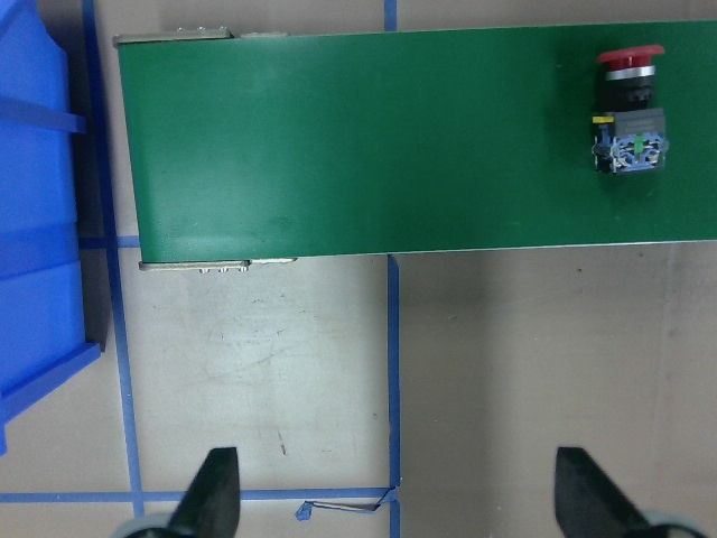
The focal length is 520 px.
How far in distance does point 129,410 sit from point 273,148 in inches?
11.04

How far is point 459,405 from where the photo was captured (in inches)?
18.51

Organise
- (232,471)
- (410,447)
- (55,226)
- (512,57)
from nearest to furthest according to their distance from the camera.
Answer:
(232,471) → (512,57) → (55,226) → (410,447)

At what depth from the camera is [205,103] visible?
359mm

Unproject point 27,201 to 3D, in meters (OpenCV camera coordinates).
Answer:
(-0.235, -0.049, 0.364)

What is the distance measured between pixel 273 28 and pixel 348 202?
163mm

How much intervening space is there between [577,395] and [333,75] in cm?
34.5

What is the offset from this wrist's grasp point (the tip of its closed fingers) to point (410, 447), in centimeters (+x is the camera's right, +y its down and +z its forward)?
(3.3, 10.5, 31.7)

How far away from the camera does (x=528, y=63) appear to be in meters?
0.35

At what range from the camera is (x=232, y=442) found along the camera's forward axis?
1.563ft

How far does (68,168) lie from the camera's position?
16.34 inches

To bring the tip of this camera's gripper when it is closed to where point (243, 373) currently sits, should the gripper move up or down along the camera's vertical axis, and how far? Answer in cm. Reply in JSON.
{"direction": "down", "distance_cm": 3.4}

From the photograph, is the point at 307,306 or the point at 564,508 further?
the point at 307,306

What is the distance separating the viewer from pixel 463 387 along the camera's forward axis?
1.533 ft

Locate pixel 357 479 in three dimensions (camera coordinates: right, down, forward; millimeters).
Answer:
(-3, 193, 482)

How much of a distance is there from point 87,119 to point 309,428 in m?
0.33

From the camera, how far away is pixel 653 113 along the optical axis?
33.5cm

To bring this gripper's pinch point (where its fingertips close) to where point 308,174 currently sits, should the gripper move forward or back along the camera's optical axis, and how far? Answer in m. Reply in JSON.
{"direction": "forward", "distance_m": 0.207}

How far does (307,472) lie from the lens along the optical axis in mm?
481

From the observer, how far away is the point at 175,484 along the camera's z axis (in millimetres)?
483

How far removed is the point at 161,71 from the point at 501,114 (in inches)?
9.25

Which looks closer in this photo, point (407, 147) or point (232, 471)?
point (232, 471)

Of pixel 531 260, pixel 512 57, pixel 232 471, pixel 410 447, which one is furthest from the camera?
pixel 410 447

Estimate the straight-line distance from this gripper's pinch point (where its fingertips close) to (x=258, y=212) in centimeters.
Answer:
24.8

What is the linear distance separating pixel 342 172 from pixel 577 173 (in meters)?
0.17

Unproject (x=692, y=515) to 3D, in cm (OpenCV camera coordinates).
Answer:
(31.4, 23.1, 48.9)
